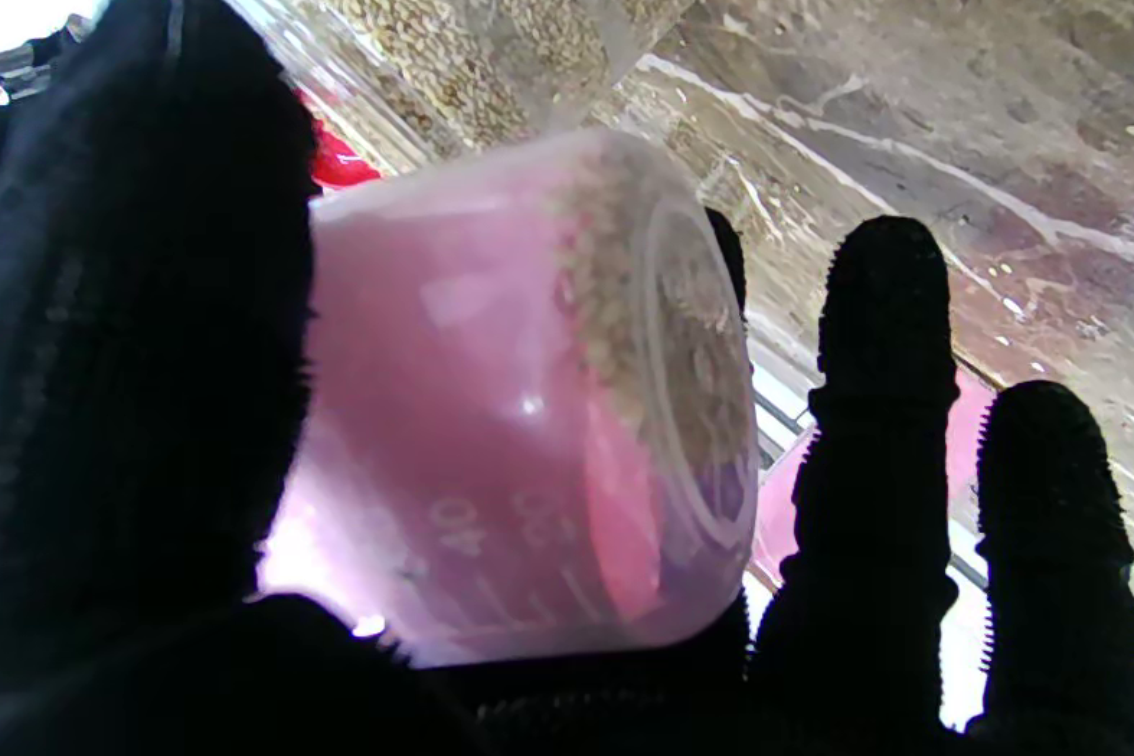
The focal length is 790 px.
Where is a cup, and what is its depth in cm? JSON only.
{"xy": [526, 401], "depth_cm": 8.1}
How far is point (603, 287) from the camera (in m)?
0.080
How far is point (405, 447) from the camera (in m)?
0.086
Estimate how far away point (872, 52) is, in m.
0.171
